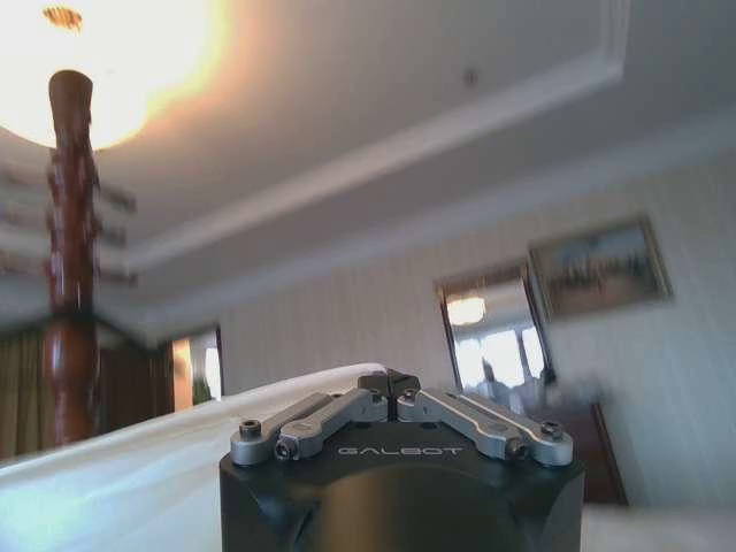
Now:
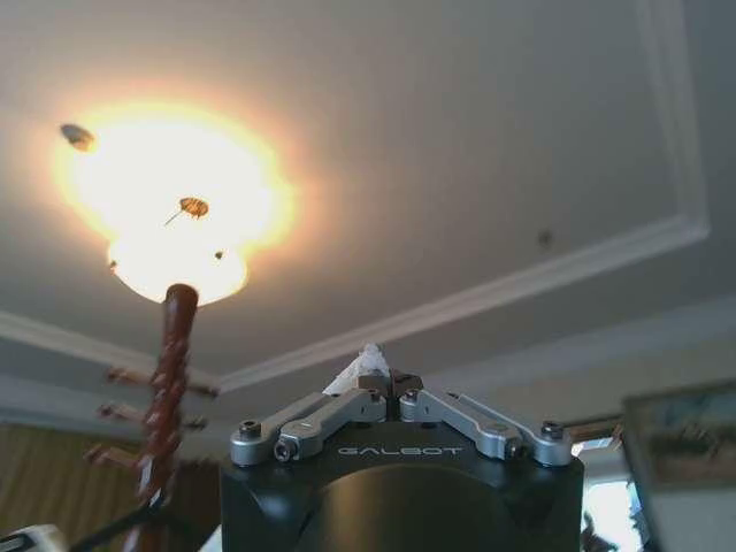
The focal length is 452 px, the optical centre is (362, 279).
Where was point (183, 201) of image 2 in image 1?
[48, 8]
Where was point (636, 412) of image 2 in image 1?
[538, 255]
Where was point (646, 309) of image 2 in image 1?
[555, 159]
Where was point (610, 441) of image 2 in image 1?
[516, 283]
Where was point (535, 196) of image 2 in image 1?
[464, 20]
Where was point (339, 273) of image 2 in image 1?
[253, 118]
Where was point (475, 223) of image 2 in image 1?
[401, 55]
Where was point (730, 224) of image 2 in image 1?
[642, 61]
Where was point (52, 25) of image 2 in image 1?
out of view
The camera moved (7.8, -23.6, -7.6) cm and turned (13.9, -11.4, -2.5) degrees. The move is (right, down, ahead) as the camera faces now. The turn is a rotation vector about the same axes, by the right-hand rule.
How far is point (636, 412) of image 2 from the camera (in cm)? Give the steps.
Match in image 1: (538, 255)
Lens distortion: small
Corrected for the turn = (538, 255) rotated by (-13.9, 11.4, 2.5) degrees = (656, 380)
Shift in y = 380 - 412 = -32 px
Pixels from centre = 380 - 279 = 101 px
Depth = (focal length · move down - pixels from centre · move ahead) / shift = (452 · (-23.6) - 101 · (-7.6)) / (-32) = (-10667.2 - (-767.6)) / (-32) = -9899.6 / (-32) = 309.4 cm
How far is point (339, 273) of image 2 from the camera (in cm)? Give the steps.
Match in image 1: (253, 118)
Lens distortion: small
Corrected for the turn = (253, 118) rotated by (-13.9, 11.4, 2.5) degrees = (353, 234)
Shift in y = 234 - 273 = -39 px
Pixels from centre = 234 - 279 = -45 px
Depth = (focal length · move down - pixels from centre · move ahead) / shift = (452 · (-23.6) - (-45) · (-7.6)) / (-39) = (-10667.2 - 342) / (-39) = -11009.2 / (-39) = 282.3 cm
